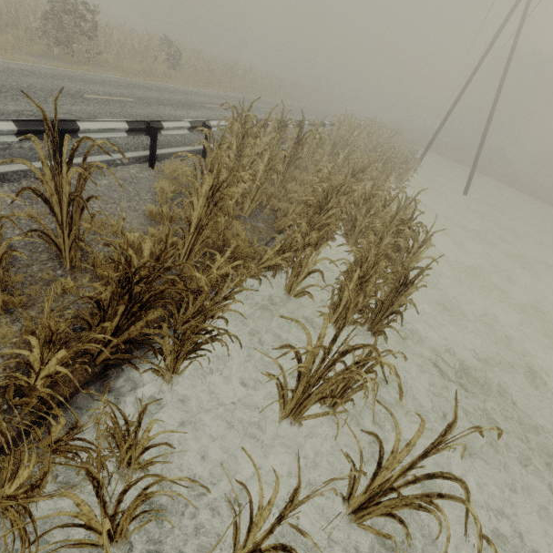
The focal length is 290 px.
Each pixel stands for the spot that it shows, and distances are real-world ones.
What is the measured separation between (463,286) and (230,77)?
79.6ft

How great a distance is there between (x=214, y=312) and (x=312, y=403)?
140cm

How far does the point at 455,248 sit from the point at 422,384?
8364 mm

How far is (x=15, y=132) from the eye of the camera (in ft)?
14.1

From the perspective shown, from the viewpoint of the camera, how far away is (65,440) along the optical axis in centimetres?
203

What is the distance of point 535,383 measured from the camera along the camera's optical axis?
5.94m

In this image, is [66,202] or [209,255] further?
[209,255]

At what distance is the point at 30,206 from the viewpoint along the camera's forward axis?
14.2ft

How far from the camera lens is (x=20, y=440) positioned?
238 centimetres

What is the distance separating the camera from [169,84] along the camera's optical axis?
16600 mm

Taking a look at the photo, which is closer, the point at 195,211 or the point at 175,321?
the point at 175,321

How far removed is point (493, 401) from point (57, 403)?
630cm

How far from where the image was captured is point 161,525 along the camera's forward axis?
2458mm

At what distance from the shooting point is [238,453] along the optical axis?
10.1 feet

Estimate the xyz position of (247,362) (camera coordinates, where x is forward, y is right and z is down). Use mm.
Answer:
(4004, -400, 1172)

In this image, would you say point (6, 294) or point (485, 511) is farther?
point (485, 511)

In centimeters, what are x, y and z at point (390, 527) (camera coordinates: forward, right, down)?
(301, 117, 257)

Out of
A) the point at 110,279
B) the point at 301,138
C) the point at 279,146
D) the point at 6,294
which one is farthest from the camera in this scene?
the point at 279,146

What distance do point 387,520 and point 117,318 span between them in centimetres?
335

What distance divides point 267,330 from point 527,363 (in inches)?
239

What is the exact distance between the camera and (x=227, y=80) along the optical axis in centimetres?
2321

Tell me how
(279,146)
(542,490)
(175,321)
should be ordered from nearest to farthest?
(175,321), (542,490), (279,146)

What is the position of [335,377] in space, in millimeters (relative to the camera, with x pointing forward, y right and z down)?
(2715, 549, 937)
